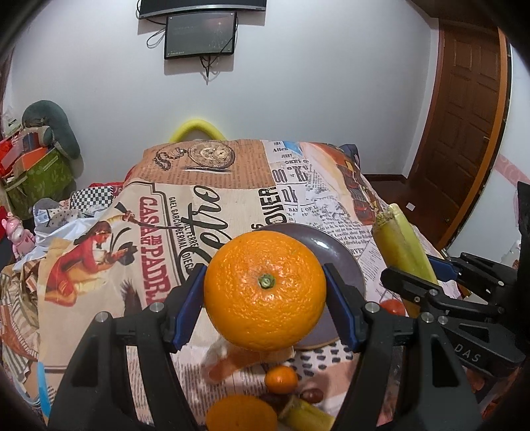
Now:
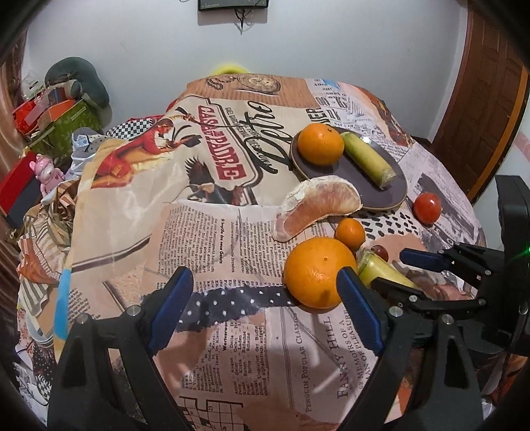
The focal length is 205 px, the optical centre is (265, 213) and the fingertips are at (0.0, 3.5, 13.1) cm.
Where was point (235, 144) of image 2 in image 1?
[169, 261]
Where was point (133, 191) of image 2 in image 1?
[79, 313]
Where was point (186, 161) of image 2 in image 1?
[121, 284]
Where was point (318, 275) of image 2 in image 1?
out of view
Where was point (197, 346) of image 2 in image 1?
out of view
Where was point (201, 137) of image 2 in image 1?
[136, 249]
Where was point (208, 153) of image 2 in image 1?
[140, 276]
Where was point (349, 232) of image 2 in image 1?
[277, 383]
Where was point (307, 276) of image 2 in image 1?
out of view
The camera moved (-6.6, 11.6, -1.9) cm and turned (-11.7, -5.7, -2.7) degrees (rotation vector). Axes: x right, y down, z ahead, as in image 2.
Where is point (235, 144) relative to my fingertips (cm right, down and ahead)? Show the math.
Same point in image 1: (169, 261)
Lens distortion: too large to triangulate
Depth by eye ≈ 30.8 cm
Right of the camera ≈ -4.9 cm
Down from the camera ≈ -10.9 cm
Offset = (right, down, depth) - fingertips = (-4.9, -10.9, 30.8) - (0.0, 3.5, 13.1) = (-4.9, -14.4, 17.7) cm
Between the fingers? no
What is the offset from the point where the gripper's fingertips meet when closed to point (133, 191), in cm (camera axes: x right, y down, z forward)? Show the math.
Same point in image 1: (79, 313)
Lens distortion: too large to triangulate
Depth by eye ≈ 22.6 cm
Right of the camera ≈ -17.3 cm
Down from the camera ≈ -2.8 cm
Offset = (right, down, depth) - fingertips = (-17.3, -2.8, 22.6) - (0.0, 3.5, 13.1) = (-17.3, -6.3, 9.5) cm
Between the fingers? no
